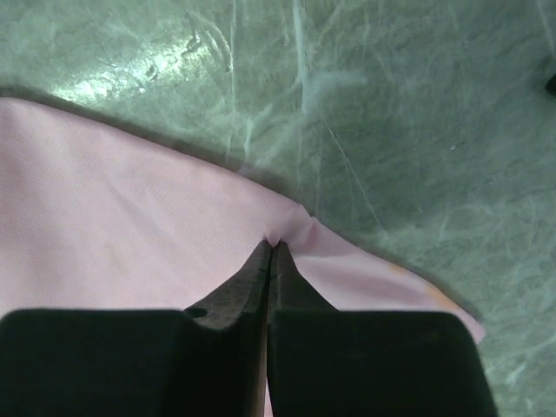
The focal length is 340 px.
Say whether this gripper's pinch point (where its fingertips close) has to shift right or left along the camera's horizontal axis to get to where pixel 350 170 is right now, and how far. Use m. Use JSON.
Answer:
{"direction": "right", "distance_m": 0.030}

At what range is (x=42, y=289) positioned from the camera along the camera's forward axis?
0.166 metres

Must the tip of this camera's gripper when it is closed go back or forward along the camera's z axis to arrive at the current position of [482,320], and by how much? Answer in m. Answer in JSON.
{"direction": "forward", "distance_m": 0.022}

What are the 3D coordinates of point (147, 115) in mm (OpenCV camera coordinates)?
(-50, -33, 123)

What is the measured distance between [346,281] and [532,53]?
109 millimetres

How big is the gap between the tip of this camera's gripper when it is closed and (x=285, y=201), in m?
0.024

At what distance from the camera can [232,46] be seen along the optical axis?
0.362 ft

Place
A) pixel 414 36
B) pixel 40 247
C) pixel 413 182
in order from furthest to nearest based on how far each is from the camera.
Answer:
pixel 40 247, pixel 413 182, pixel 414 36

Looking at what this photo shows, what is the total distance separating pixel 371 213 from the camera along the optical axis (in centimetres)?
14.1

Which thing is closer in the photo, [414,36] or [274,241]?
[414,36]

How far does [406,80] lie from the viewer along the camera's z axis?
0.373 ft

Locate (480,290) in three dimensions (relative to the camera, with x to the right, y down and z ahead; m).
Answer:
(0.093, 0.040, 0.161)

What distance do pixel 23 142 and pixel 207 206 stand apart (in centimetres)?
7.3

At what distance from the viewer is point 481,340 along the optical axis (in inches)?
7.05

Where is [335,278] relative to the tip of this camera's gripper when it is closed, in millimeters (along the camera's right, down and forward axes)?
(28, 14, 7)

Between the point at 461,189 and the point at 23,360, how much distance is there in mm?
141

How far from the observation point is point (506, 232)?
14.4 cm

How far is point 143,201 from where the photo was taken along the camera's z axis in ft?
0.461

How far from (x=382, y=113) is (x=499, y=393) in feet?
0.630

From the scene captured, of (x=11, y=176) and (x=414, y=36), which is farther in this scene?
(x=11, y=176)

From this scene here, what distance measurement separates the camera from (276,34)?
0.108 meters

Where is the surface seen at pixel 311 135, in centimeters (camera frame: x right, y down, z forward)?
(1.0, -2.6, 12.5)

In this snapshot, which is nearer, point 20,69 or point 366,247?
point 20,69

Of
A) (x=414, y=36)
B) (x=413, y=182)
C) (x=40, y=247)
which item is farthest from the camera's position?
(x=40, y=247)

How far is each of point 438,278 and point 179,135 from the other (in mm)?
130

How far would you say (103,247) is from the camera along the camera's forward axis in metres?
0.154

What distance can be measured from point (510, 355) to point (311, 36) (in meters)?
0.193
